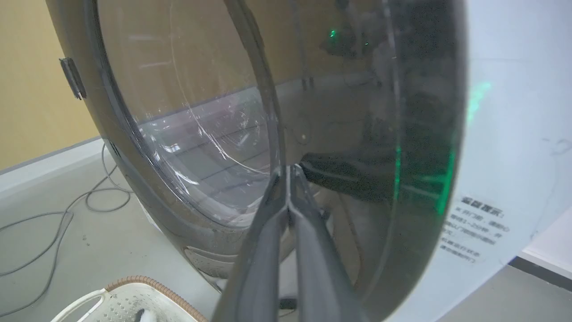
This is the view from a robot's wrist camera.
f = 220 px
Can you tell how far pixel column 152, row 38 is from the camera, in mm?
263 mm
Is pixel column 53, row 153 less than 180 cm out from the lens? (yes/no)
yes
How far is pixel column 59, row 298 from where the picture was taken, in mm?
482 mm
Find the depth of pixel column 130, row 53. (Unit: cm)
27.9 cm
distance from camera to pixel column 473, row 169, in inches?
4.6 in
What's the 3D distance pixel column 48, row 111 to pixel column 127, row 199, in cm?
44.1 cm
